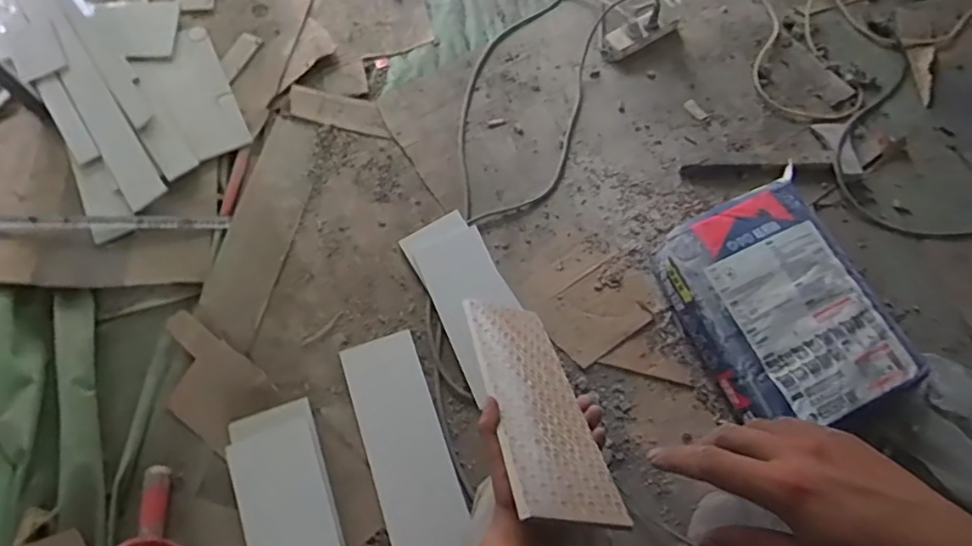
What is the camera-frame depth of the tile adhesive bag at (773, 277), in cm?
104.4
